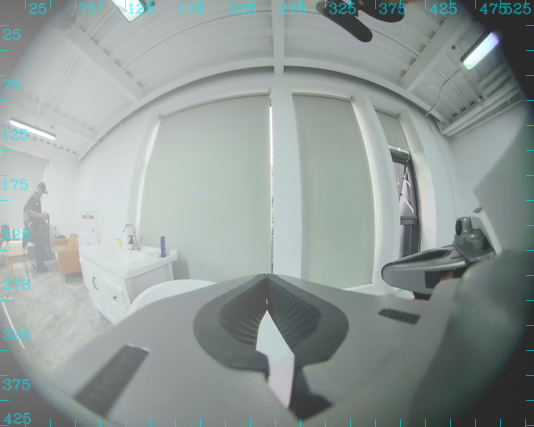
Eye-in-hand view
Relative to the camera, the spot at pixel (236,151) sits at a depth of 110.2 cm.
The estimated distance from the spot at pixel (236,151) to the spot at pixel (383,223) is 152.5 cm.
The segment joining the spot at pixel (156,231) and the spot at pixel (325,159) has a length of 187.5 cm.
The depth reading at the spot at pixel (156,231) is 109.8 cm.
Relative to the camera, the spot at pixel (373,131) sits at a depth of 91.5 cm.
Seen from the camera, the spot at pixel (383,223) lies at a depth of 91.2 cm.
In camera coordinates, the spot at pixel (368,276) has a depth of 97.0 cm.
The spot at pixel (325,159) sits 106.8 cm from the camera.
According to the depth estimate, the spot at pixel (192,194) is 109.7 cm from the camera.
